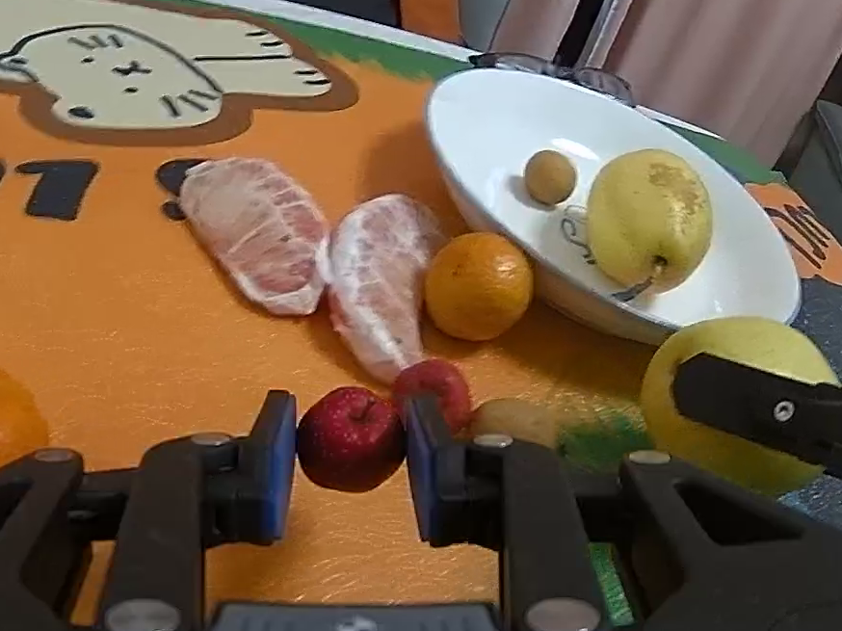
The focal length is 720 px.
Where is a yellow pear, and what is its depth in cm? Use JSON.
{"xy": [651, 211], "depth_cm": 27.7}
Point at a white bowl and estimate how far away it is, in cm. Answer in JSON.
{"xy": [486, 119], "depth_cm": 36.2}
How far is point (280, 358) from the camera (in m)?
0.235
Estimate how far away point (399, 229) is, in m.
0.277
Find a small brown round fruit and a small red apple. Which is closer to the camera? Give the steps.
Small brown round fruit: pixel (550, 176), depth ≈ 34.2 cm
Small red apple: pixel (352, 433), depth ≈ 13.1 cm
Compare the depths: 13.1 < 34.2
Closer: small red apple
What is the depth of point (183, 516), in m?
0.080
